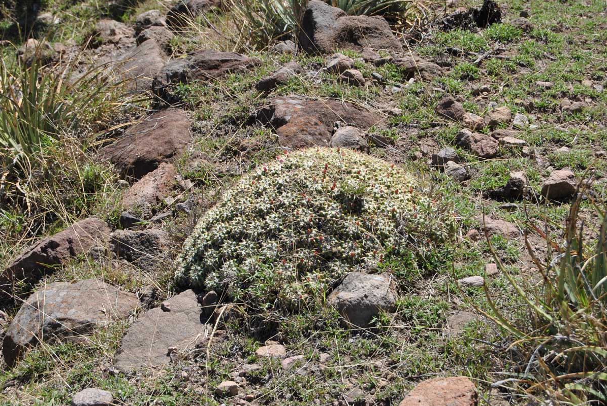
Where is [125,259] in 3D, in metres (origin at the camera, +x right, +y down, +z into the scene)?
(-1.32, 0.42, 4.32)

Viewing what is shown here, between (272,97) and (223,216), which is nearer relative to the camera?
(223,216)

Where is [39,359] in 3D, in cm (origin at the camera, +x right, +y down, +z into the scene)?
(-162, 96, 357)

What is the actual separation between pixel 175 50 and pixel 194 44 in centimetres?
25

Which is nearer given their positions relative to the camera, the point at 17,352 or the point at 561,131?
the point at 17,352

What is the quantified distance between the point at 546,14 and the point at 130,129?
15.3 feet

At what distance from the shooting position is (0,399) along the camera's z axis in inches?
133

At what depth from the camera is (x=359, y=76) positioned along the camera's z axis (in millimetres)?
5524

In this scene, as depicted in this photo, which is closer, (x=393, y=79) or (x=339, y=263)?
(x=339, y=263)

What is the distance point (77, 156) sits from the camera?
17.4ft

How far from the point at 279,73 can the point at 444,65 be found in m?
1.66

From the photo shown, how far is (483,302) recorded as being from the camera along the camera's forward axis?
320 centimetres

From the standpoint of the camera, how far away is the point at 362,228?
141 inches

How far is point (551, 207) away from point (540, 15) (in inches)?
134

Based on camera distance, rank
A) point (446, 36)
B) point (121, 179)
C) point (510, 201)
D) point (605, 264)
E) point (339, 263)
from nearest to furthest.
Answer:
point (605, 264) < point (339, 263) < point (510, 201) < point (121, 179) < point (446, 36)

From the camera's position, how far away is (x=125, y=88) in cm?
624

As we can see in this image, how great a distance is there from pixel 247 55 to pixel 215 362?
4.21 metres

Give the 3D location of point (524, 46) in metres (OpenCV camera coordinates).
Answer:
(2.23, -1.57, 5.84)

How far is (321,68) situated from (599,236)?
11.8ft

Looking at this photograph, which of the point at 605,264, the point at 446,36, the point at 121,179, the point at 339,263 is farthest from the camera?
the point at 446,36

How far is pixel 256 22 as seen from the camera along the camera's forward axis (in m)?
6.86

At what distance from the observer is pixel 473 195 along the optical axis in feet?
13.9

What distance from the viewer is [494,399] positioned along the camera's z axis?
8.62 feet
